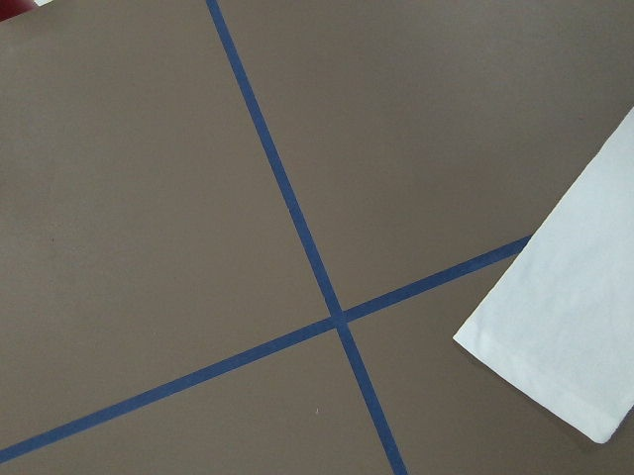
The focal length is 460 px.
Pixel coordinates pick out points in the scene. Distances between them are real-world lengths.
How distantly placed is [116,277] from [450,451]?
306 mm

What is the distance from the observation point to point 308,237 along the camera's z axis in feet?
1.280

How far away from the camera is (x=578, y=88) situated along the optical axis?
0.399m

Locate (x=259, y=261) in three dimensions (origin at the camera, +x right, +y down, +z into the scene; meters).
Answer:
(-0.049, 0.018, 0.389)

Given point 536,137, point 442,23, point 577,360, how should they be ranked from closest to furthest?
1. point 577,360
2. point 536,137
3. point 442,23

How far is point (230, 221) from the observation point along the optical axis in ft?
1.306

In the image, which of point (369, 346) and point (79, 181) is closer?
point (369, 346)

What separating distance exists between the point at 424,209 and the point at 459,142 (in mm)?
68

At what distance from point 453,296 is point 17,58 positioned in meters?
0.467

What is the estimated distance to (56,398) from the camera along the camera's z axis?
380 millimetres

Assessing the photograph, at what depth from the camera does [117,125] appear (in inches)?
16.73

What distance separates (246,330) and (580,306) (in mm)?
266

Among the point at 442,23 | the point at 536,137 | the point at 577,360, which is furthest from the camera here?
the point at 442,23

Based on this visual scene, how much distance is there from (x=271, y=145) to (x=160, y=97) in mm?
117

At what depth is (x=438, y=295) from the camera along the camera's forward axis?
373 mm

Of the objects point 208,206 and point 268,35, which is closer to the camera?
point 208,206

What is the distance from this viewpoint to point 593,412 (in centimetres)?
34.5

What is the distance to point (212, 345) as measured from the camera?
0.378 m

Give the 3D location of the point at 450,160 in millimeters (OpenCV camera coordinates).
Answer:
(113, -68, 394)

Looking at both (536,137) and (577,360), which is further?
(536,137)

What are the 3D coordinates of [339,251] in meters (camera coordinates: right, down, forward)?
(0.018, 0.010, 0.386)

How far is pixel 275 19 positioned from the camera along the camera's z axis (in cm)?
43.5

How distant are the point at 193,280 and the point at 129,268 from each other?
0.058 meters
